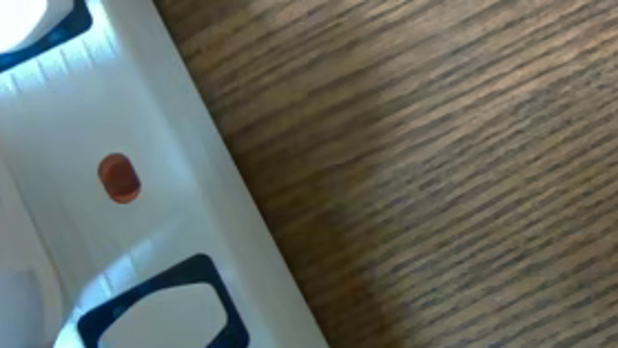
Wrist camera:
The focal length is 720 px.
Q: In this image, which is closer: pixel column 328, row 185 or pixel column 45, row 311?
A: pixel column 45, row 311
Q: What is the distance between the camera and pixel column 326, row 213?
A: 0.123 m
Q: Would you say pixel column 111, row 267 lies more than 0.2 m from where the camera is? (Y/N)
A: N
